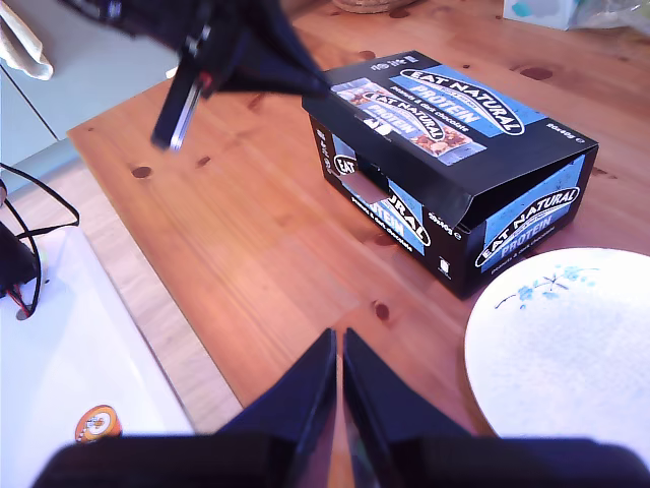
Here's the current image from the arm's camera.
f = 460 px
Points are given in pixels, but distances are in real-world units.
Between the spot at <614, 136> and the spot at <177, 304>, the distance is 19.2 inches.
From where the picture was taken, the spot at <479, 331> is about 13.5 inches away.
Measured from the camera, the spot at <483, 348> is 13.4 inches away.
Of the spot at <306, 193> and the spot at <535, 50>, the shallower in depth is the spot at <306, 193>.
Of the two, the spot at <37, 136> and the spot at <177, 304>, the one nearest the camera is the spot at <177, 304>.
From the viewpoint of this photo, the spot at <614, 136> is 19.4 inches away.
